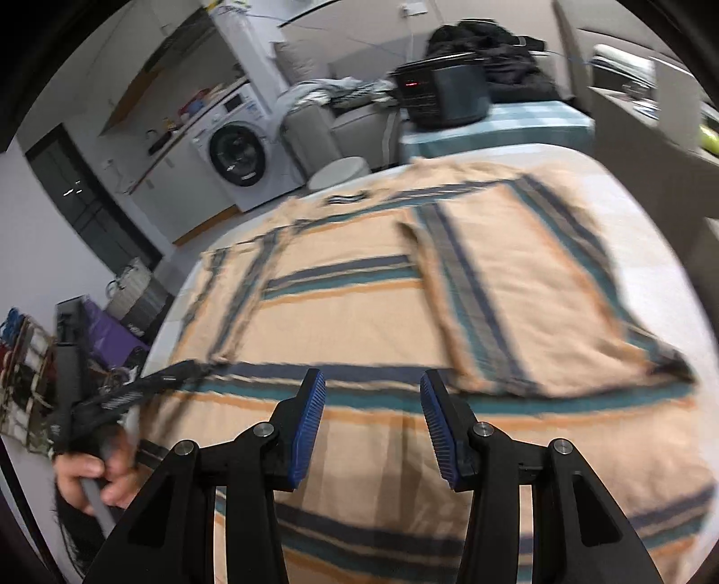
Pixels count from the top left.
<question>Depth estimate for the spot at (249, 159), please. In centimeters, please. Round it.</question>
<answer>Maybe 166 cm.</answer>
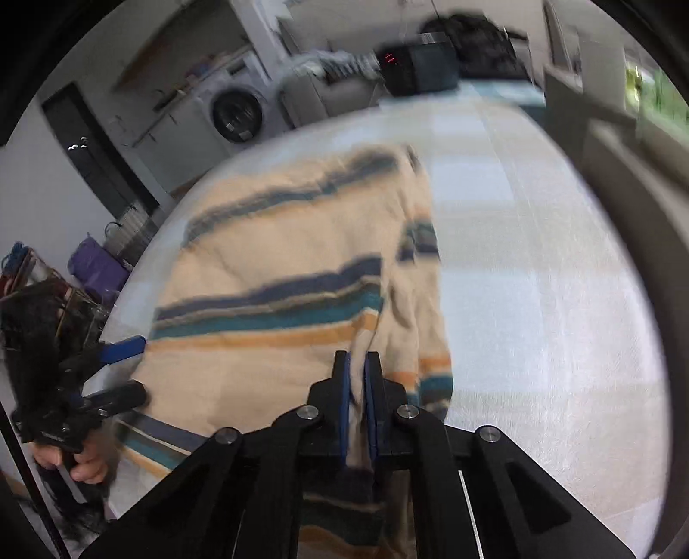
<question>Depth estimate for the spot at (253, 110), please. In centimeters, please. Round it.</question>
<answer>Maybe 152 cm.</answer>
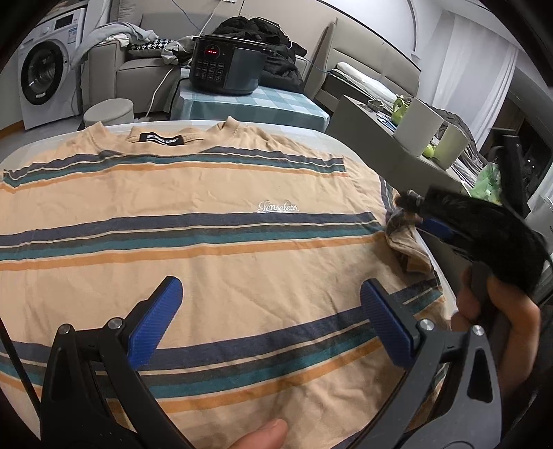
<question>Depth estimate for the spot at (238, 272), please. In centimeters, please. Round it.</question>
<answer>Maybe 17 cm.</answer>
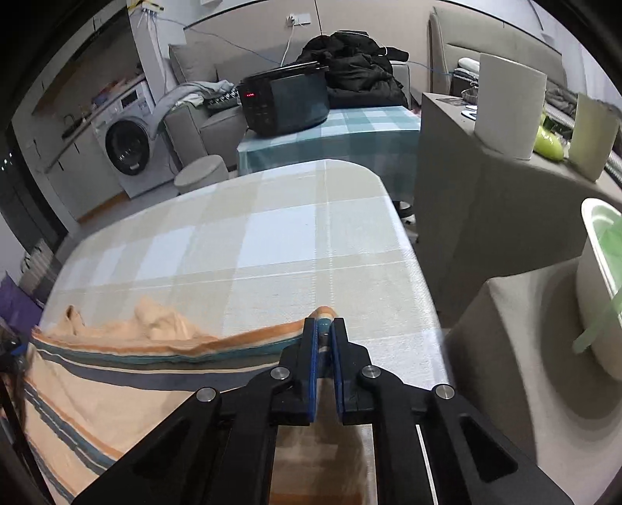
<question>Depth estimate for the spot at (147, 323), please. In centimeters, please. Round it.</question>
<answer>Maybe 17 cm.</answer>
